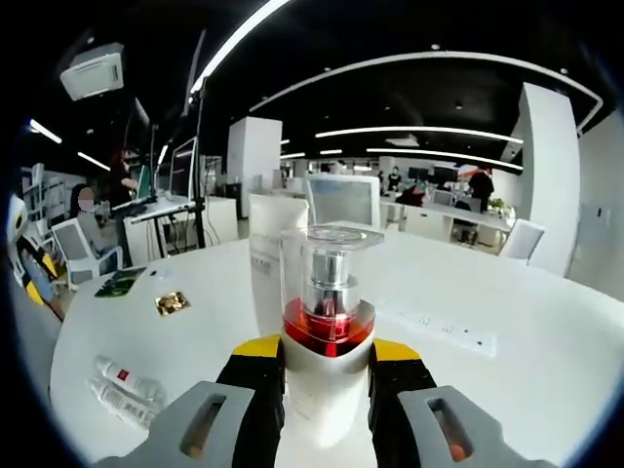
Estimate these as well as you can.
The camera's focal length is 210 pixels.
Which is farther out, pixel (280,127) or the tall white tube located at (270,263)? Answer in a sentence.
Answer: Pixel (280,127) is farther.
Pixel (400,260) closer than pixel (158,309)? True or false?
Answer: false
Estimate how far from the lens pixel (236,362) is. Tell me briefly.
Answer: About 72 mm from the camera.
